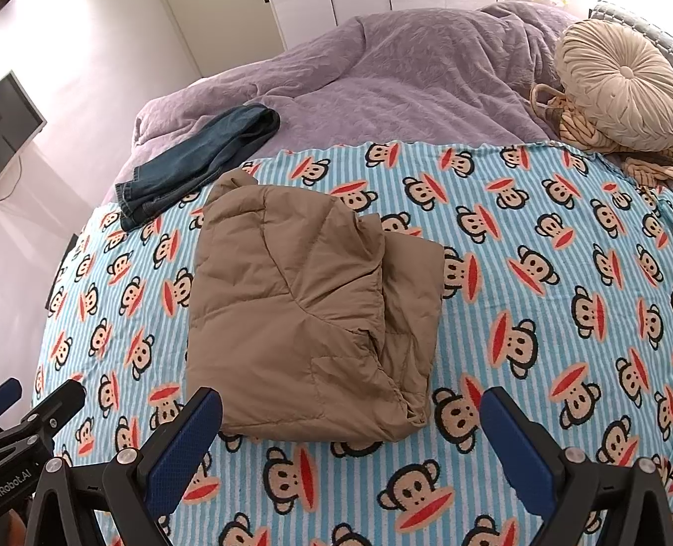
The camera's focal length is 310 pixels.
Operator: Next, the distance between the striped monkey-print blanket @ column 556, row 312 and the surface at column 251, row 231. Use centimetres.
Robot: 41.7 centimetres
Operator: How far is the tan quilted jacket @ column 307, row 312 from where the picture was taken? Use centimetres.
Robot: 29.0 centimetres
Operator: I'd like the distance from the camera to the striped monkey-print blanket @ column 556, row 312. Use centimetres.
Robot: 34.2 centimetres
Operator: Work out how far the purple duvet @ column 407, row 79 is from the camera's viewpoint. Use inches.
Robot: 29.2 inches
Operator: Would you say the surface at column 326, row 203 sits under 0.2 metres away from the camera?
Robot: no
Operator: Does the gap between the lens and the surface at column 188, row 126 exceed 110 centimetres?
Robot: no
